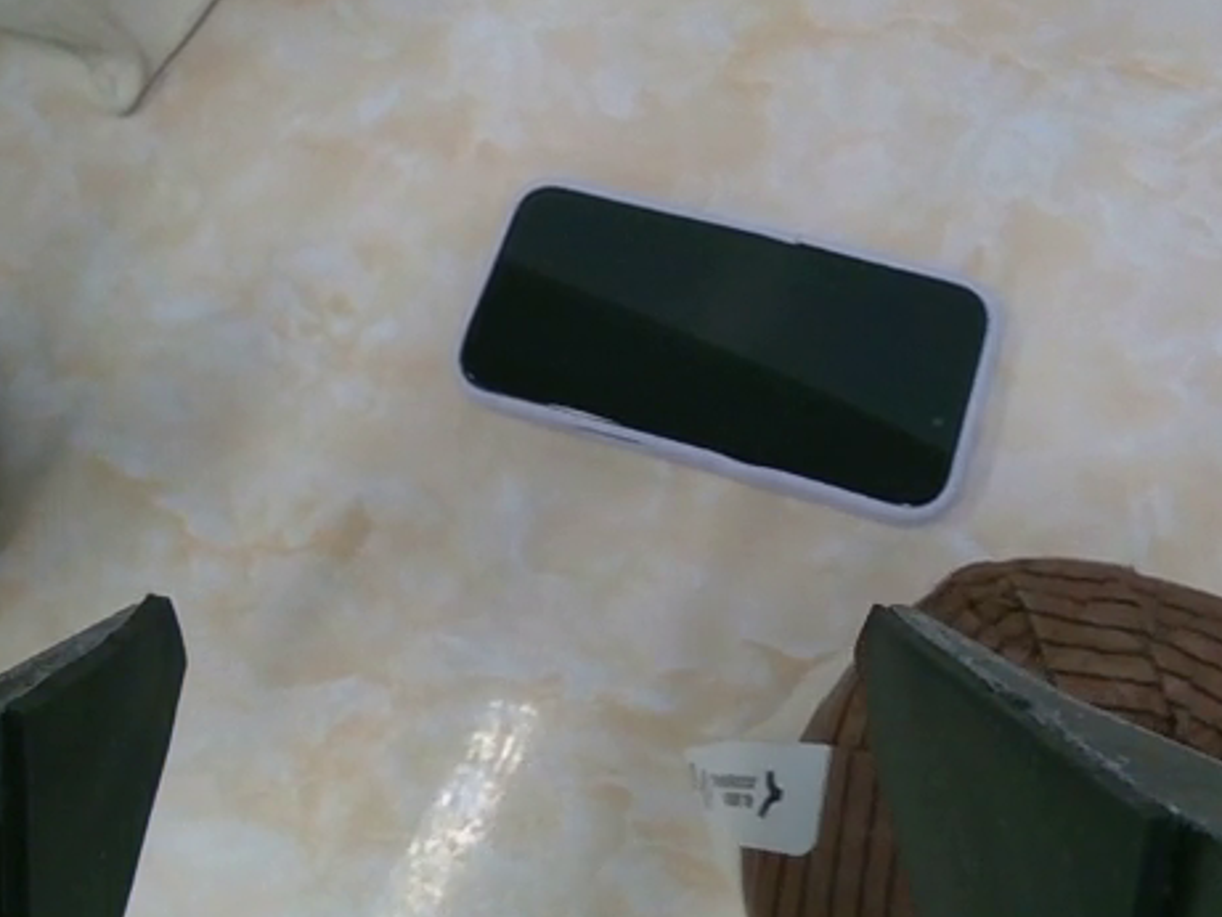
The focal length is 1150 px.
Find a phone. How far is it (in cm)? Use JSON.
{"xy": [770, 359], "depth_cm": 33.5}
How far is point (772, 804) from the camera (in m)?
0.212
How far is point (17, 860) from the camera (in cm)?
10.2
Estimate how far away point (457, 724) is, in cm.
33.1
